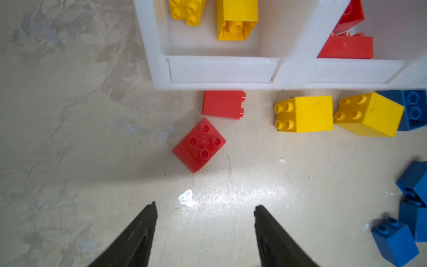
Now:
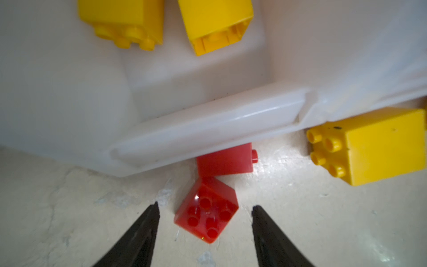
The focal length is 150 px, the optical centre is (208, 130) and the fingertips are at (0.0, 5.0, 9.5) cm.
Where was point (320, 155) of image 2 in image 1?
[280, 121]
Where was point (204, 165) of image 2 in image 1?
[209, 105]
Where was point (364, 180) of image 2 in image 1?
[303, 129]
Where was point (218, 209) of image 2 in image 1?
[212, 137]
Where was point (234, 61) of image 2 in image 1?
[238, 51]
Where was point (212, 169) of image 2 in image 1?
[214, 110]
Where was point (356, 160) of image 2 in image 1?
[299, 116]
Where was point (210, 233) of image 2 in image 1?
[203, 155]
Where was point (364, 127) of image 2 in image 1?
[304, 97]
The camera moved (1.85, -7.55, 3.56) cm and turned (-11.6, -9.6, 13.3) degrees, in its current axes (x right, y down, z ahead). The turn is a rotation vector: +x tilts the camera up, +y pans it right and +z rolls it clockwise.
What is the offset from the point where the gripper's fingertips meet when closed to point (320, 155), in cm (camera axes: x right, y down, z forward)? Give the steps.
Same point in image 1: (280, 121)
Lens distortion: small
With the camera's turn undone = (280, 121) rotated by (11.6, 9.6, -13.3) degrees = (310, 65)
Disparity in y = 65 - 155 = -90 px
Pixels from centre = 65 - 130 = -65 px
Depth = (focal length × move down - pixels from centre × move ahead) / disparity = (150 × (-7.55) - (-65) × 3.56) / (-90) = (-1132.5 - (-231.4)) / (-90) = -901.1 / (-90) = 10.0 cm
Right of the camera = (x - centre x) × depth / focal length = (320 - 208) × 10.0 / 150 = 7.5 cm
Down from the camera = (y - centre y) × depth / focal length = (155 - 130) × 10.0 / 150 = 1.7 cm
Offset = (right, down, depth) - fingertips = (7.5, 1.7, 10.0) - (0.0, 5.0, 9.5) = (7.5, -3.3, 0.5) cm
Is that point where the fingertips would close? no
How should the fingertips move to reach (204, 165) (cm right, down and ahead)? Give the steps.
Same point in image 1: (209, 105)
Lens distortion: small
With the camera's turn undone = (209, 105) rotated by (11.6, 9.6, -13.3) degrees = (225, 69)
Disparity in y = 69 - 165 = -96 px
Pixels from centre = 69 - 130 = -61 px
Depth = (focal length × move down - pixels from centre × move ahead) / disparity = (150 × (-7.55) - (-61) × 3.56) / (-96) = (-1132.5 - (-217.16)) / (-96) = -915.34 / (-96) = 9.5 cm
Right of the camera = (x - centre x) × depth / focal length = (204 - 208) × 9.5 / 150 = -0.3 cm
Down from the camera = (y - centre y) × depth / focal length = (165 - 130) × 9.5 / 150 = 2.2 cm
Offset = (right, down, depth) - fingertips = (-0.3, 2.2, 9.5) - (0.0, 5.0, 9.5) = (-0.3, -2.8, 0.0) cm
Is that point where the fingertips would close? no
